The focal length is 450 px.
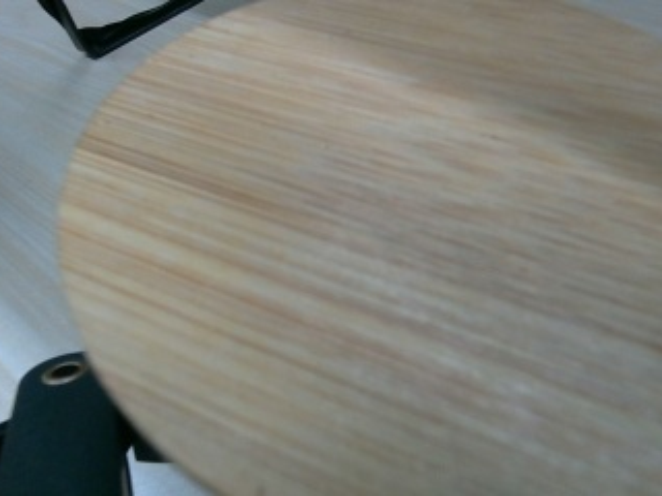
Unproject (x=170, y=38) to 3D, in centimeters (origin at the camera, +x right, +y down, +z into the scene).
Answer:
(-9.4, -12.3, 26.4)

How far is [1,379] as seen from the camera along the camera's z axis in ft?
0.46

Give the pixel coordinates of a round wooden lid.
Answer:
(441, 257)

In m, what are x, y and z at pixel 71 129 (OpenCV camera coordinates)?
(-0.125, -0.058, 0.218)

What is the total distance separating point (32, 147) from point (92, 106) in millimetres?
36

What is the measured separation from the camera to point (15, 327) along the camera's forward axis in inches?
5.99

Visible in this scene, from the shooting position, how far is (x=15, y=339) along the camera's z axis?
14.9 cm

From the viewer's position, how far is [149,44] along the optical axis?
0.860ft

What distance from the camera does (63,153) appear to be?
0.680ft

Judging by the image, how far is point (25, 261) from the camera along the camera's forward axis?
0.17 metres

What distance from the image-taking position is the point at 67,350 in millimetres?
145

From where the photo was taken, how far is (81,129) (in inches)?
8.57
